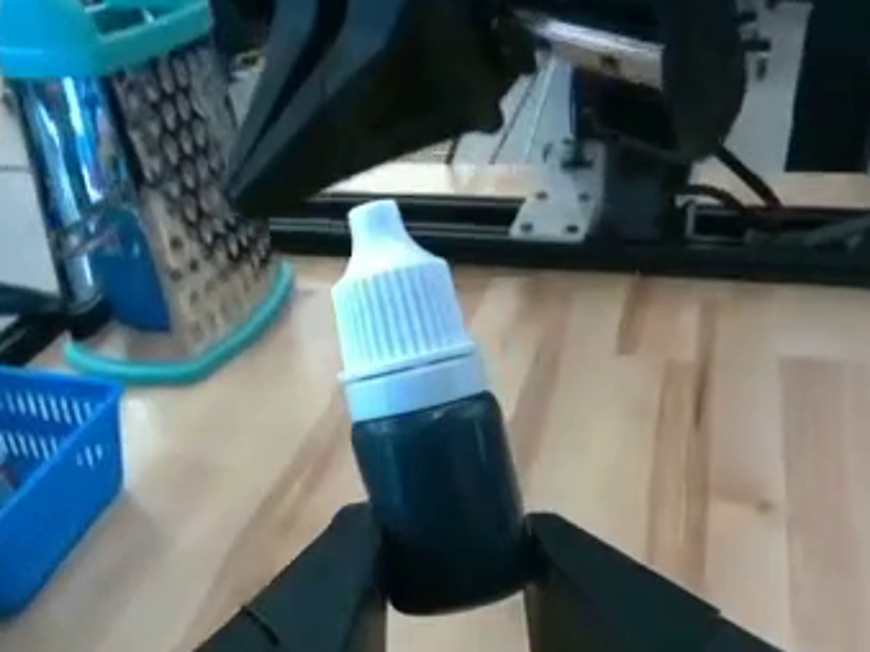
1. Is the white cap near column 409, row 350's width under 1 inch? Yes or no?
yes
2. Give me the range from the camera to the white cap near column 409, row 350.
9 centimetres.
